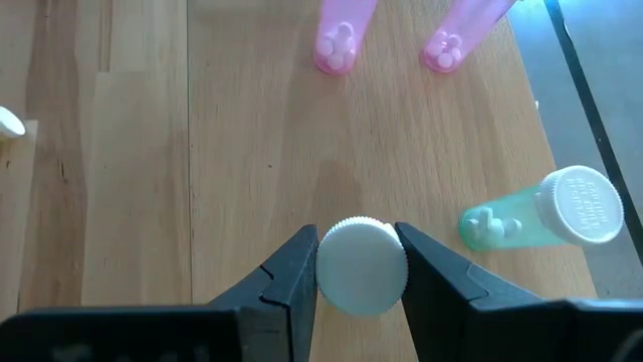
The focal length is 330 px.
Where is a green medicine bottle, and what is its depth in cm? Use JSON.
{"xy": [566, 211], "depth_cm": 10.5}
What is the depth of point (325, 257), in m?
0.09
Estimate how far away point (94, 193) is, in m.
0.28
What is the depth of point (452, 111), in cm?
18.4
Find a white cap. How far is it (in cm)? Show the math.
Position in the image: (363, 267)
Opposite edges: (362, 217), (362, 315)
Size in the image = 315 - 217 = 98 px
True size ~ 2.6 cm
Depth = focal length * true size / size in the image = 330 * 2.6 / 98 = 8.8 cm
